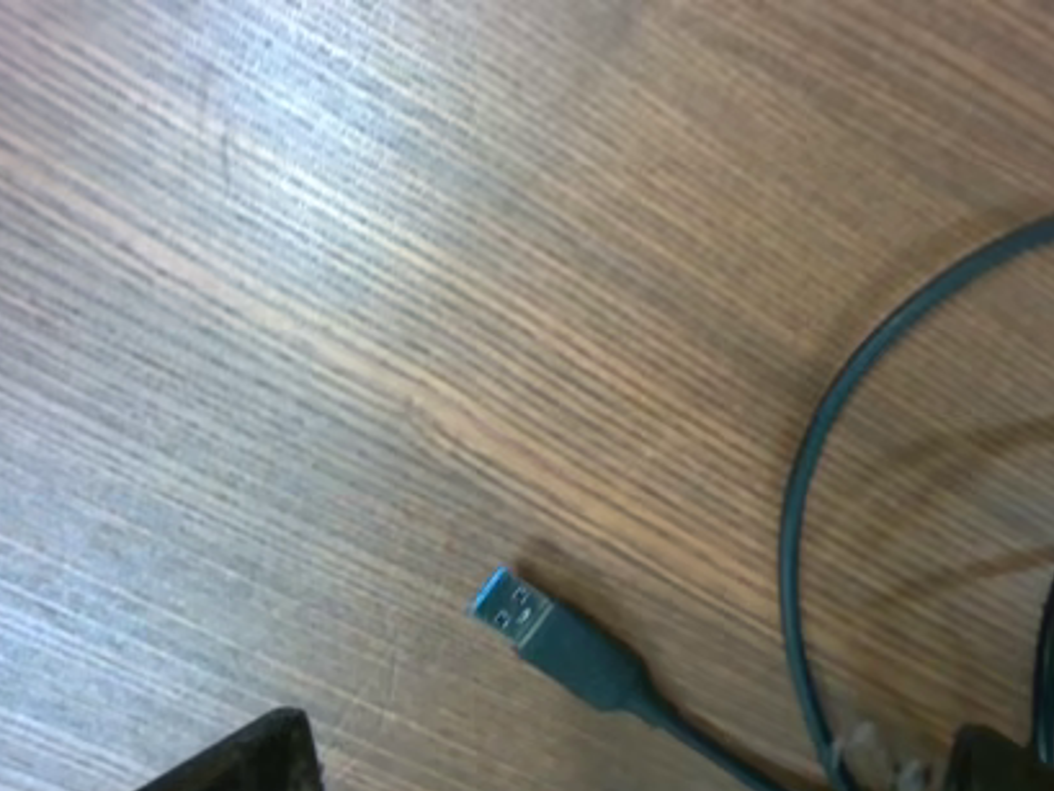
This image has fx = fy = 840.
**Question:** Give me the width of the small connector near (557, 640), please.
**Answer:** 1.4 cm

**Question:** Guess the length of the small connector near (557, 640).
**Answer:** 4.5 cm

